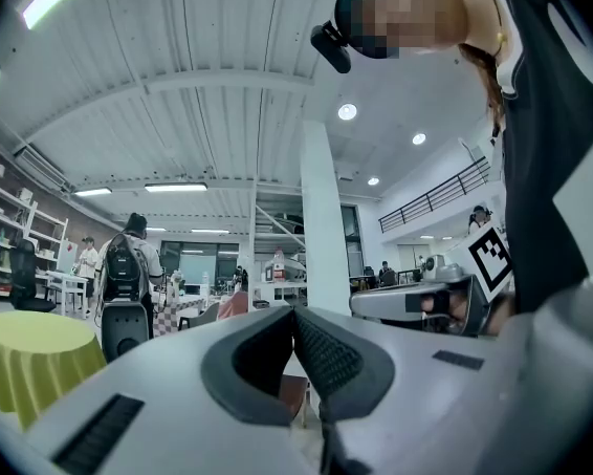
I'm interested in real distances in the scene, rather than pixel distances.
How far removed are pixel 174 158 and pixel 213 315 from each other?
2357 mm

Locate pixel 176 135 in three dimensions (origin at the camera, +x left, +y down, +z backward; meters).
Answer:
(1.689, -1.429, -1.637)

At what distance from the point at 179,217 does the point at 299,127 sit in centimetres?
448.0

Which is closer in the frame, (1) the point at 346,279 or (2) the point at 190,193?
(1) the point at 346,279

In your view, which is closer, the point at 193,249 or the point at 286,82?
the point at 286,82

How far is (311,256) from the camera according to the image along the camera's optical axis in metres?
1.23

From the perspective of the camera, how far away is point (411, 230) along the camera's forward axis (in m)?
6.20

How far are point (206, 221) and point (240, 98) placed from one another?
391.2cm

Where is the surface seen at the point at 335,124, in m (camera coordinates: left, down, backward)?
(-1.194, -3.319, -3.975)

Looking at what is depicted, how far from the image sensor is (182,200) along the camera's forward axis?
11.000 feet

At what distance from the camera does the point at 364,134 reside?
14.172ft

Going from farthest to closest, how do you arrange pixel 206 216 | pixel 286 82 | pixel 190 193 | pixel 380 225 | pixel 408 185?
pixel 380 225
pixel 408 185
pixel 206 216
pixel 190 193
pixel 286 82

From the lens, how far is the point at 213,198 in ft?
11.31

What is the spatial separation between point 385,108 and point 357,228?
5.10m

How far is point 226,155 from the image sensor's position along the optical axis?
220.9 cm

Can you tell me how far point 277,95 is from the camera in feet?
4.54

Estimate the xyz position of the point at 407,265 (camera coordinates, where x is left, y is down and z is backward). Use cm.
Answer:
(-575.9, 152.1, -735.2)

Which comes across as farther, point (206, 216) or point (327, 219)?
point (206, 216)

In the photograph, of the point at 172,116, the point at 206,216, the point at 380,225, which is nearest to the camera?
the point at 172,116

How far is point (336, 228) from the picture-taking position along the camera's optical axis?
3.949 ft

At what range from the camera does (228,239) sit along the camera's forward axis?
5.25 metres

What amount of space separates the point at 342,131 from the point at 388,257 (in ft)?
20.05

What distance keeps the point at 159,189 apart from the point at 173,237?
308.7cm
